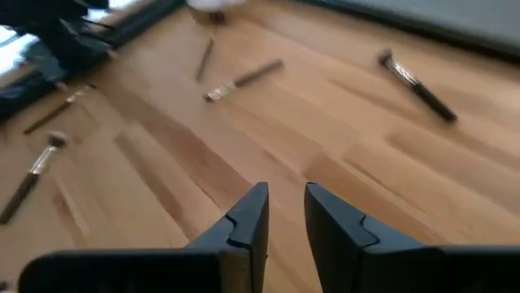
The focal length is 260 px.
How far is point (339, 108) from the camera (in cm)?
33.2
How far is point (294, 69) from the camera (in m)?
0.39
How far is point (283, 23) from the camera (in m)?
0.46
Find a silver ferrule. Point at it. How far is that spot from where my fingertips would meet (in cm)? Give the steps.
Where the fingertips would meet: pixel (291, 191), depth ≈ 10.9 cm
Silver ferrule: pixel (51, 150), depth ≈ 38.9 cm
Ahead = object depth - fingertip depth = 38.9 - 10.9 = 28.0 cm
Right of the fingertips ≈ -33.0 cm
Down from the fingertips ≈ -1.3 cm
Distance = sqrt(ahead^2 + right^2 + down^2) = sqrt(28.0^2 + (-33.0)^2 + (-1.3)^2) = 43.3 cm
